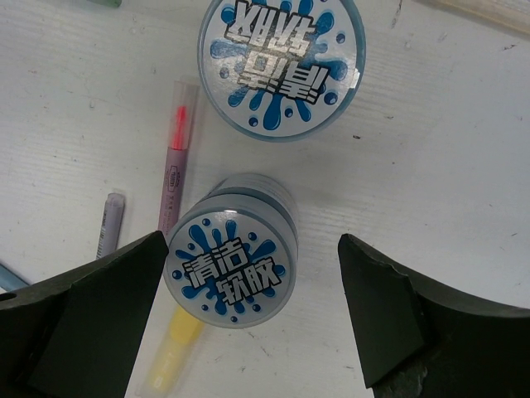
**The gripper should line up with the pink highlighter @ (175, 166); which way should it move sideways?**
left

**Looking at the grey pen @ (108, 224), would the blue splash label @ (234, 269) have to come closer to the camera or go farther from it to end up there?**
farther

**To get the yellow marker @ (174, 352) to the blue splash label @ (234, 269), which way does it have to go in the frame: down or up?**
up

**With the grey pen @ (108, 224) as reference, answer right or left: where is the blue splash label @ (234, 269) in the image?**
right

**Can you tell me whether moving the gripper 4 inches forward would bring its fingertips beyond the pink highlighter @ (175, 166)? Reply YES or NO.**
YES

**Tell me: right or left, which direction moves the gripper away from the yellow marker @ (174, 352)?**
right

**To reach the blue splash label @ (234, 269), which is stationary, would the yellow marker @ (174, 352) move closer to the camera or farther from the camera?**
closer

